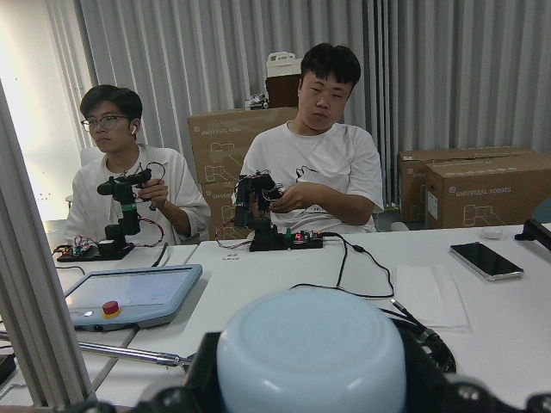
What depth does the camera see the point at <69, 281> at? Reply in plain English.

1.01 meters.

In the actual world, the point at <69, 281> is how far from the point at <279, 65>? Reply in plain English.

Around 2.14 meters, point to point.

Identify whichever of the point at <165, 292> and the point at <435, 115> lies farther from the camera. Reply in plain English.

The point at <435, 115> is the more distant one.

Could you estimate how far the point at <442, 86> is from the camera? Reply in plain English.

Roughly 3.06 meters.

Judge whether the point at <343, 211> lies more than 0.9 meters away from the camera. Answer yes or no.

Yes.

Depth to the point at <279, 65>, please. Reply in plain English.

The depth is 2.72 meters.

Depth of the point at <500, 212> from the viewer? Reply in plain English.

Approximately 2.47 meters.

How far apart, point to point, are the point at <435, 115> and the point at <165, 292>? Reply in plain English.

It comes to 2.87 meters.

